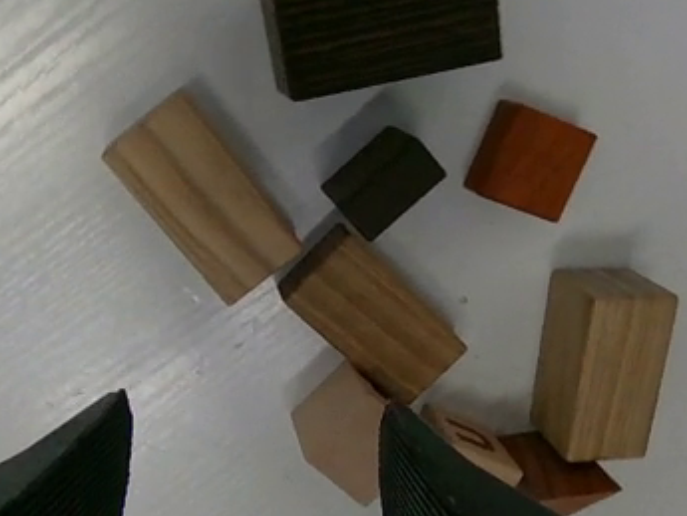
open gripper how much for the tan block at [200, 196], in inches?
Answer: 1.2
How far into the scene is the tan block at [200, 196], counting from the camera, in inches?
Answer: 9.0
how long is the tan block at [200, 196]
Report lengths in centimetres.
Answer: 5.9
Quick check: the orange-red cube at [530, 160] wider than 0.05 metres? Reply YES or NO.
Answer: NO
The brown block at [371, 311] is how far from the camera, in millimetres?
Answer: 248
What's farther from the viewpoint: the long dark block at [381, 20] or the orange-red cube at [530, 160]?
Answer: orange-red cube
